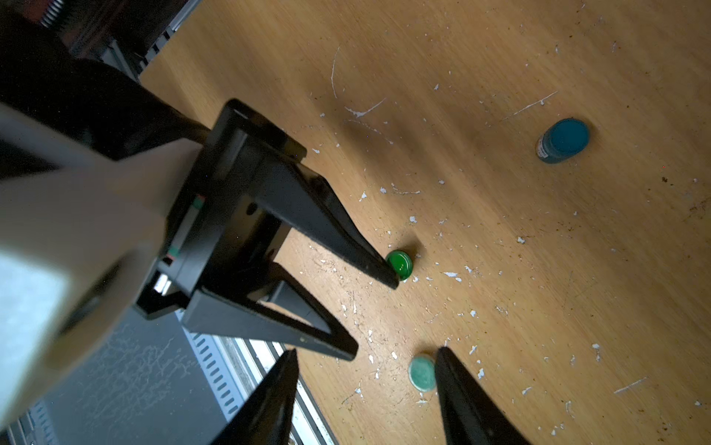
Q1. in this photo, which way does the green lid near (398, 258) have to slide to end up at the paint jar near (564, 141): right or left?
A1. right

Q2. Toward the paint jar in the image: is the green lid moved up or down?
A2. up

